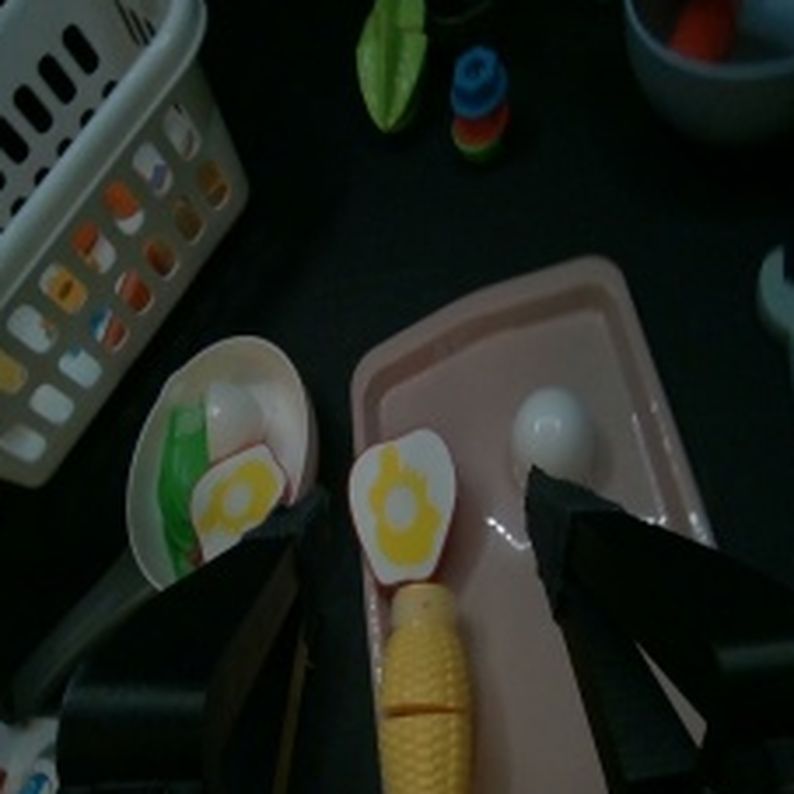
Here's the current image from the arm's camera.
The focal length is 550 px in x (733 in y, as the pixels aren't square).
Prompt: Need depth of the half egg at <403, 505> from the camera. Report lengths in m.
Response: 0.263 metres.

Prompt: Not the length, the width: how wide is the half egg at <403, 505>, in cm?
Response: 4.9 centimetres.

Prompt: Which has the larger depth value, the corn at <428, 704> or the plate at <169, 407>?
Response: The plate.

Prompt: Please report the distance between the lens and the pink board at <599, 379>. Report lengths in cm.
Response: 26.7 centimetres.

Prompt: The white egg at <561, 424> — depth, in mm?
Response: 242 millimetres.

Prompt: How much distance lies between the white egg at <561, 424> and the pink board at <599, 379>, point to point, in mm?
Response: 41 millimetres.

